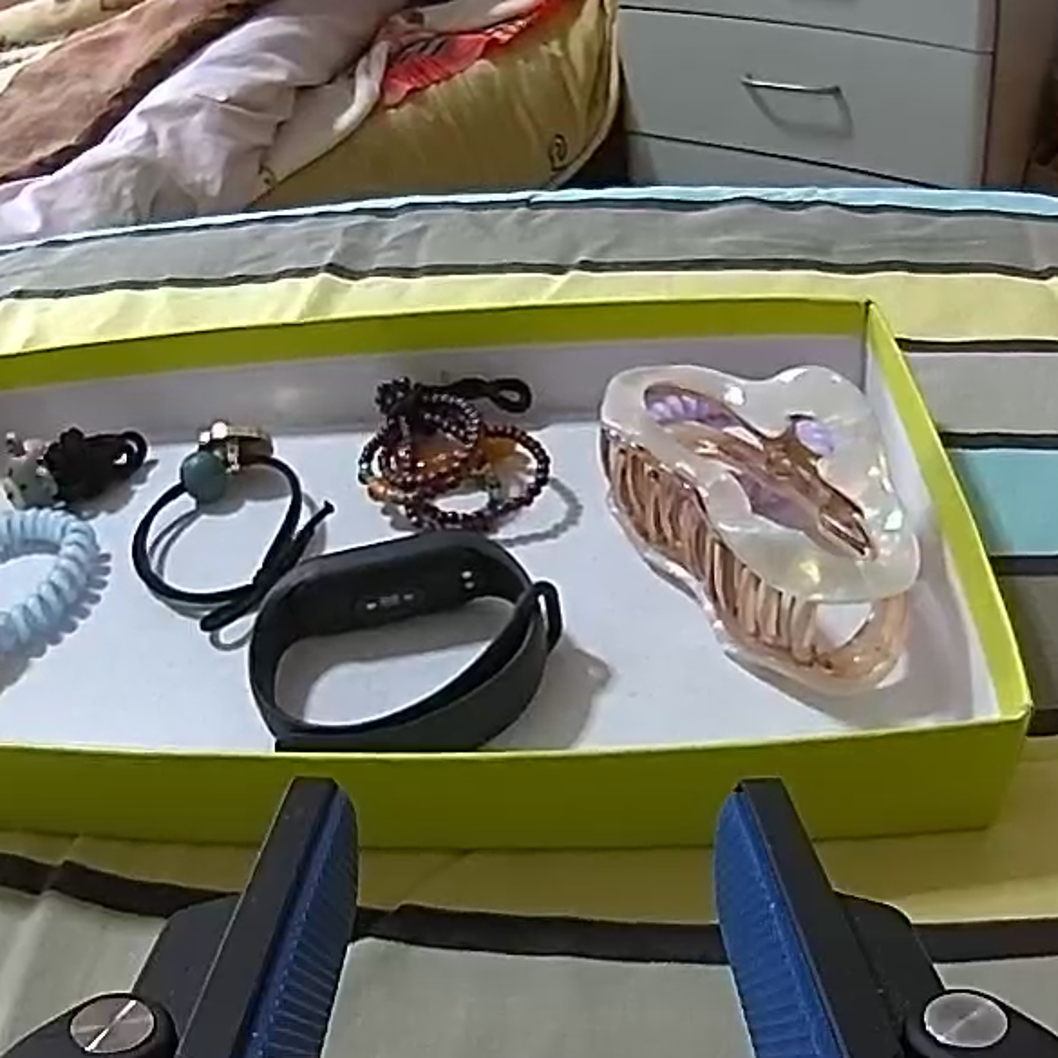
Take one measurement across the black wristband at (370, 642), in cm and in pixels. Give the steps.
Actual size: about 6.7 cm
Edge pixels: (248, 642), (556, 642)
Apparent size = 556 - 248 = 308 px
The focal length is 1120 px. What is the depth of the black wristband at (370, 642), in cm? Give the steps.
Distance = focal length * actual size / apparent size = 1120 * 6.7 / 308 = 24.4 cm
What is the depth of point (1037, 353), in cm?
32.0
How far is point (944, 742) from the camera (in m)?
0.18
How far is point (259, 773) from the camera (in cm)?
18.6
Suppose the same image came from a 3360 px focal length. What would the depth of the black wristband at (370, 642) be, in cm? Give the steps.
Distance = focal length * actual size / apparent size = 3360 * 6.7 / 308 = 73.1 cm
